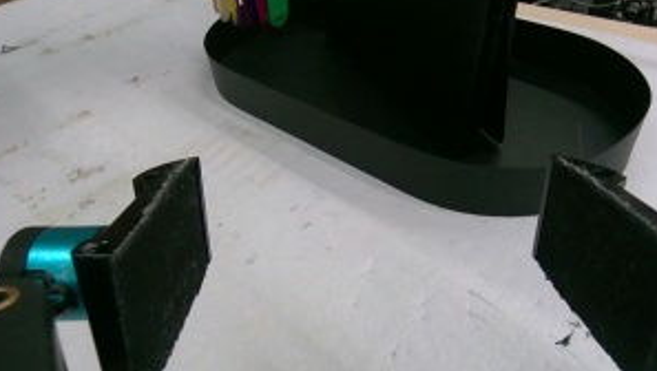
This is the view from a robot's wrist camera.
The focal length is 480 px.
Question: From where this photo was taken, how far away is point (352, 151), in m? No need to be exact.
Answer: 0.26

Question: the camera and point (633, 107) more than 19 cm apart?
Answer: yes

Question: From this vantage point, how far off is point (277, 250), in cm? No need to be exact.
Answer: 23

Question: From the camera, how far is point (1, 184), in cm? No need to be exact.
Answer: 29

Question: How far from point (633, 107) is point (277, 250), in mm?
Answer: 204

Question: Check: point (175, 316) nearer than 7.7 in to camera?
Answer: yes

